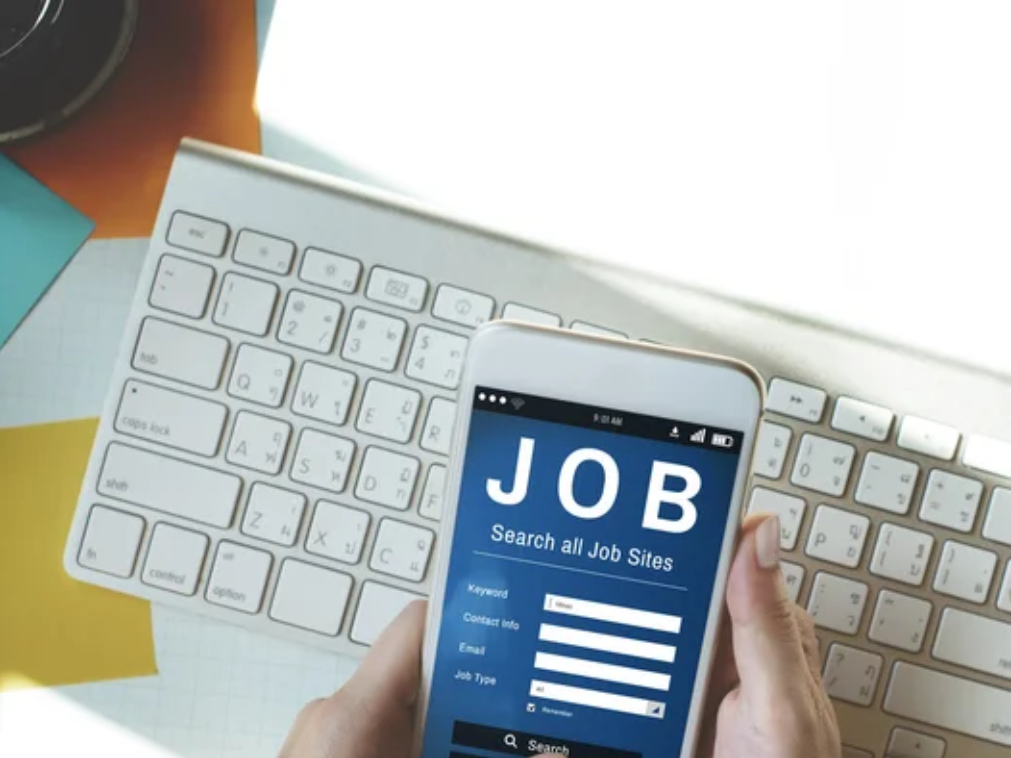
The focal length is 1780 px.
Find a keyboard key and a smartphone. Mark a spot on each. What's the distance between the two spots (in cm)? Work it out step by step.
Keyboard key: pixel (170, 485), depth: about 49.3 cm
Smartphone: pixel (581, 580), depth: about 45.3 cm
Offset across the image: about 11.3 cm
Depth offset = 49.3 - 45.3 = 4.0 cm
Distance = sqrt(offset across the image^2 + depth offset^2) = sqrt(11.3^2 + 4.0^2) = 12.0 cm
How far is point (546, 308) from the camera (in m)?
0.492
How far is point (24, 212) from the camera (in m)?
0.511
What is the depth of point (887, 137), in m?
0.510
